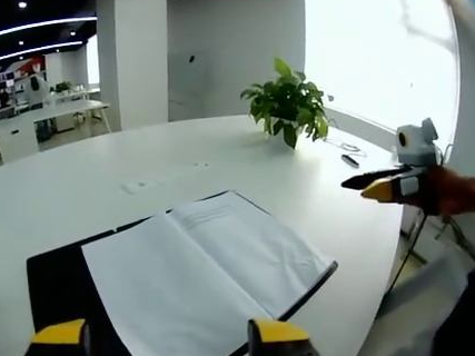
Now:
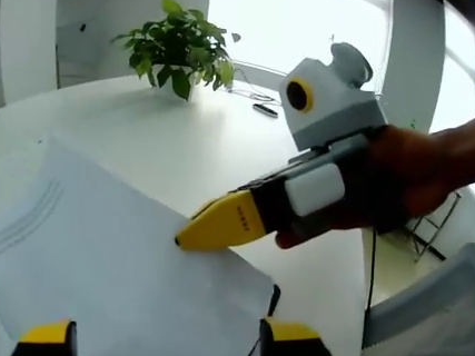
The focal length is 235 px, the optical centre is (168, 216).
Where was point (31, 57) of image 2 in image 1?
[145, 81]
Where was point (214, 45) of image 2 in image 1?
[314, 104]
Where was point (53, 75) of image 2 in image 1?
[166, 100]
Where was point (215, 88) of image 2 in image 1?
[314, 139]
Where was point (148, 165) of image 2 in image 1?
[273, 193]
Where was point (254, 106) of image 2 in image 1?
[342, 156]
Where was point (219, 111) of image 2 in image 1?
[317, 159]
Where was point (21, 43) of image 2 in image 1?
[136, 67]
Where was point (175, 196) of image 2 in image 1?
[290, 213]
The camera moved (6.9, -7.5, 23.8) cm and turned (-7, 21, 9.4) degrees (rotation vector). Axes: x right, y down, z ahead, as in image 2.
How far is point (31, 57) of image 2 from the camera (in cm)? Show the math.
Match in image 1: (145, 81)
Lens distortion: too large to triangulate
Depth by eye ≈ 184.4 cm
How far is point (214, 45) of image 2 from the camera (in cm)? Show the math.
Match in image 1: (314, 104)
Lens distortion: too large to triangulate
Depth by eye ≈ 61.0 cm
